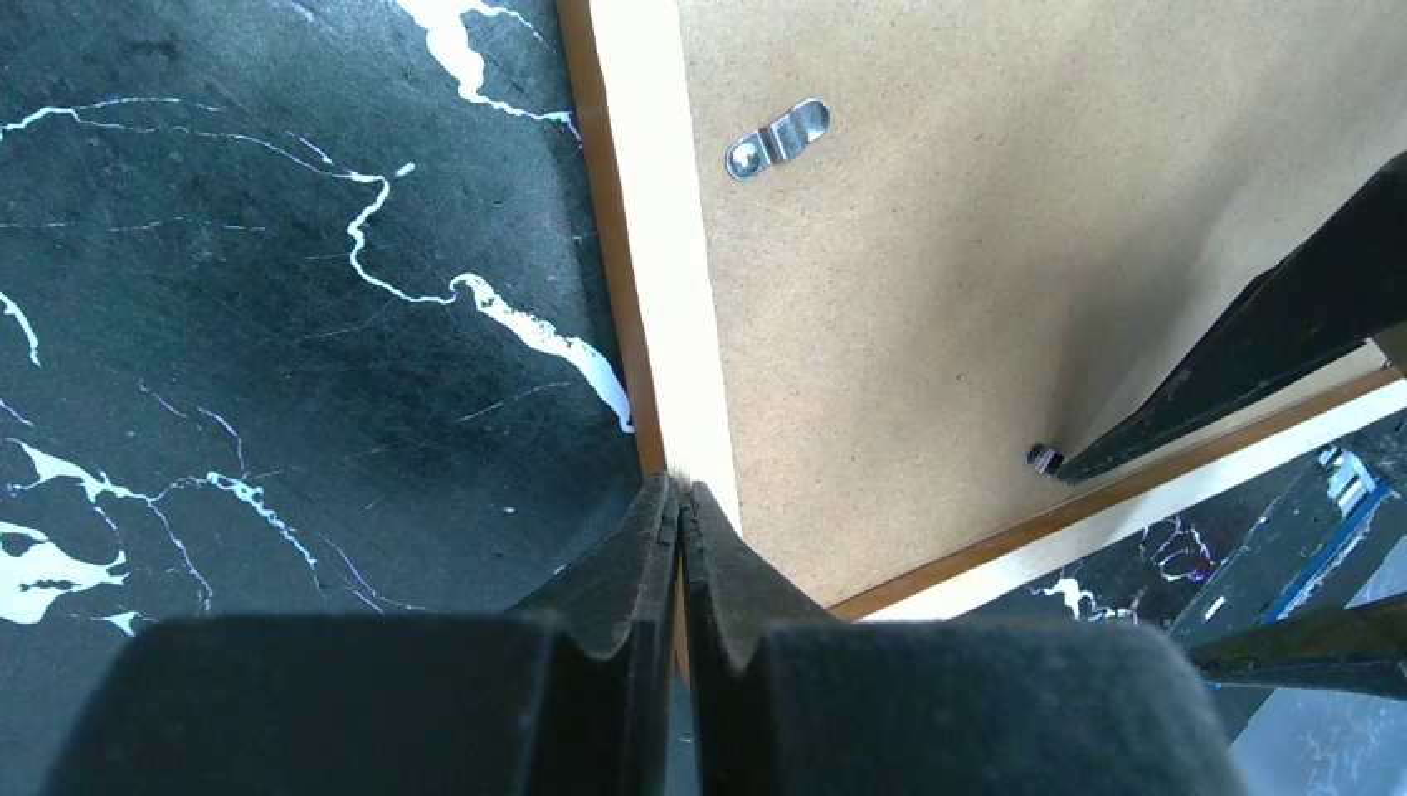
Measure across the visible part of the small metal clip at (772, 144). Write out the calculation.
Physical span ≈ 2.4 cm
Edges: (729, 170), (828, 112)
Apparent span = √((828 - 729)² + (170 - 112)²) = 115 px
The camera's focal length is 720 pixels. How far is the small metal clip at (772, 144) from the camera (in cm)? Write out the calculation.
Distance from the camera = focal length × physical span / apparent span = 720 × 2.4 / 115 = 15.0 cm
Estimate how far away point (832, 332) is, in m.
0.164
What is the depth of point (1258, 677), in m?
0.169
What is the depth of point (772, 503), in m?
0.174
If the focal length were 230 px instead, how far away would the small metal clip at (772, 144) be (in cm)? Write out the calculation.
Distance from the camera = focal length × physical span / apparent span = 230 × 2.4 / 115 = 4.8 cm
